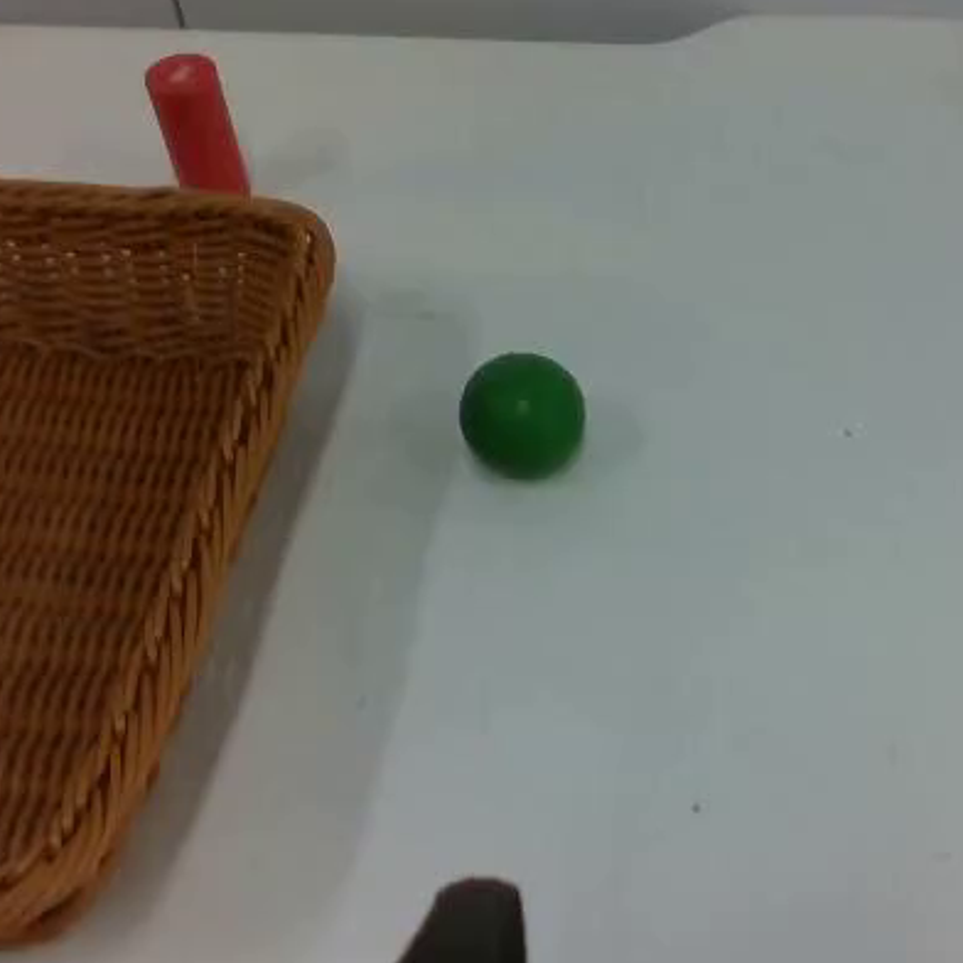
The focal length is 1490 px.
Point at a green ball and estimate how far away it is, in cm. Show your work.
Location: (519, 411)
Opposite edges: (523, 352), (523, 480)
Span in pixels = 480 - 352 = 128 px
Real span ≈ 4.3 cm
Depth = focal length * real span / span in pixels = 1490 * 4.3 / 128 = 50.1 cm
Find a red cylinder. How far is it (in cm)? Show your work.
Location: (192, 128)
Opposite edges: (162, 138), (228, 119)
Span in pixels = sqrt((228 - 162)^2 + (138 - 119)^2) = 69 px
Real span ≈ 2.7 cm
Depth = focal length * real span / span in pixels = 1490 * 2.7 / 69 = 58.3 cm
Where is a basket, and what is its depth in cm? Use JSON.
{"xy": [273, 416], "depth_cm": 48.3}
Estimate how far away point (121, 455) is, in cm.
52.6
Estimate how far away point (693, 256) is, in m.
0.603
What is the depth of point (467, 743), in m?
0.448
